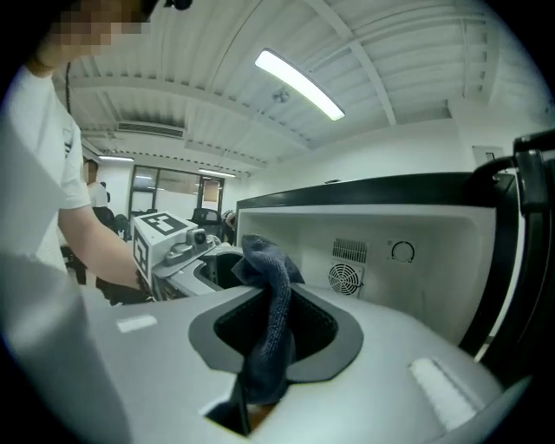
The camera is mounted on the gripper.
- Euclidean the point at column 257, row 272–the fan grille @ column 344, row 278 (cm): 27.4
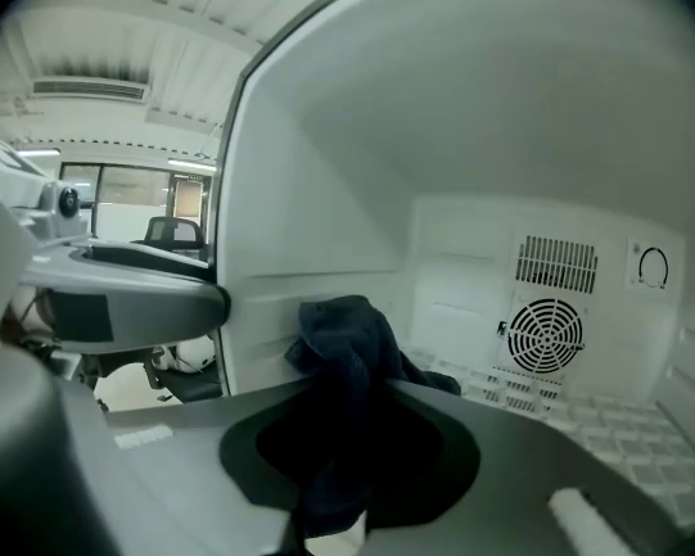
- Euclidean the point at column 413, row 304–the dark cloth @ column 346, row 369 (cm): 16.7
